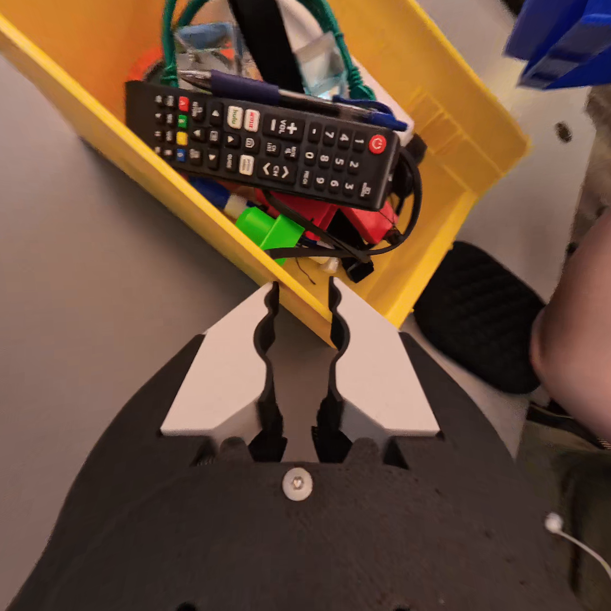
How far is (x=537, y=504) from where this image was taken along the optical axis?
0.988 ft

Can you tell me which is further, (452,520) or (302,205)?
(302,205)

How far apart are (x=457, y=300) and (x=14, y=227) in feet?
1.200

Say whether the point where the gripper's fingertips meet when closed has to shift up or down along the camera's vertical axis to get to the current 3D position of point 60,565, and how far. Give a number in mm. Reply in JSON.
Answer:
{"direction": "down", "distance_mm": 59}

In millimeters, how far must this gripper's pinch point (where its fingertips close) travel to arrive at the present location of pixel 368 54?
179

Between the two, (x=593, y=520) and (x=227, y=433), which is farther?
(x=593, y=520)

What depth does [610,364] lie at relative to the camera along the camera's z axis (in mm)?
213

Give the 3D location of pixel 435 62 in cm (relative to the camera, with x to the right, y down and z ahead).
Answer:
(8.8, -16.4, 17.3)

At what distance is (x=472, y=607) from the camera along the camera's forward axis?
0.037 m

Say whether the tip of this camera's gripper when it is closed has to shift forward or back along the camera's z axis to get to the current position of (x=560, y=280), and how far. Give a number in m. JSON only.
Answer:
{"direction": "forward", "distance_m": 0.107}

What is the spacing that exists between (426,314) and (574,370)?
0.454 feet

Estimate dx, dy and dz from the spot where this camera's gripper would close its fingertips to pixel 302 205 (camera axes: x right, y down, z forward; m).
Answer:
(-0.002, -0.051, 0.015)

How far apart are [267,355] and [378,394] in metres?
0.154

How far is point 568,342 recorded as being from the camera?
239 millimetres

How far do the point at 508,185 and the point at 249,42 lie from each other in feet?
1.188

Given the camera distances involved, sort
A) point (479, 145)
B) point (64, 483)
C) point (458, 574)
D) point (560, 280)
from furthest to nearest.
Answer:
point (560, 280) > point (479, 145) > point (64, 483) > point (458, 574)

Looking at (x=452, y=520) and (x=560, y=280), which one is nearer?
(x=452, y=520)

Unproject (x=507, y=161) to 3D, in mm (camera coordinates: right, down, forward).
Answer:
(155, -110, 197)

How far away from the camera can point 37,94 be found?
187 mm

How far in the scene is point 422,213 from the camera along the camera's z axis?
0.802 ft

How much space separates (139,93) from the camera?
0.140 metres

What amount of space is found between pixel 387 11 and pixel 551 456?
1.677ft

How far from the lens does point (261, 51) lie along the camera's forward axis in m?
0.141

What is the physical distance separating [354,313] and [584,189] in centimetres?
245.4

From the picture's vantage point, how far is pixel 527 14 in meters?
0.182

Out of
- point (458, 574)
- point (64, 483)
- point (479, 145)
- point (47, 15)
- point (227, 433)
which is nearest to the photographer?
point (458, 574)

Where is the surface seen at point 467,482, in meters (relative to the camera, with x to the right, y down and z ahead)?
(0.034, 0.037, 0.054)
